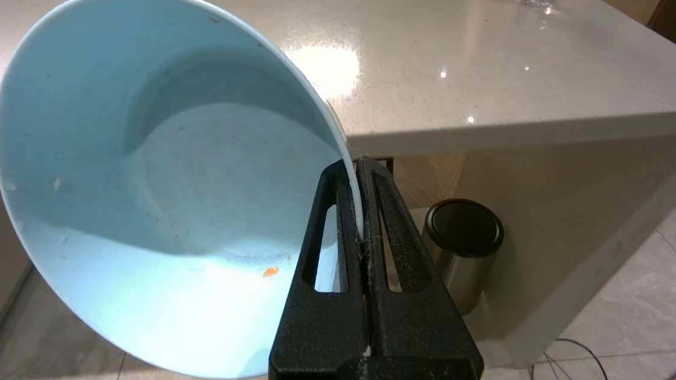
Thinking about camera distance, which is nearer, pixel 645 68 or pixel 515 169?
pixel 645 68

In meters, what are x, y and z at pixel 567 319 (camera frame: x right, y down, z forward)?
(0.509, 0.288, 0.873)

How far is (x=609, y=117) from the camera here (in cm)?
48.1

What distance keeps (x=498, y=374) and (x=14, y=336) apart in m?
1.45

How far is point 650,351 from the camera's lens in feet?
3.68

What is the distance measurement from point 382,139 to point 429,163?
1300mm

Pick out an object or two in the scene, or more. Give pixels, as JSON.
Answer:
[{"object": "pale-blue dish", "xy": [166, 179]}]

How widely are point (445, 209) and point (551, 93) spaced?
0.60 metres

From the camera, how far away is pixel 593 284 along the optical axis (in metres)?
0.78

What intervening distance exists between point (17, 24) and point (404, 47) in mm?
713

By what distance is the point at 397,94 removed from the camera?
512 millimetres

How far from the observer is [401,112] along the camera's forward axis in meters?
0.48

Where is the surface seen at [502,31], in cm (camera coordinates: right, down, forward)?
(27.5, -26.5, 65.0)

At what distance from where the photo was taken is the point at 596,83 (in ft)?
1.75

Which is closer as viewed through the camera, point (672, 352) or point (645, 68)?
point (645, 68)

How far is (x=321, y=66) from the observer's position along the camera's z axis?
56.7 cm

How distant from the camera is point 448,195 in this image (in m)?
1.57
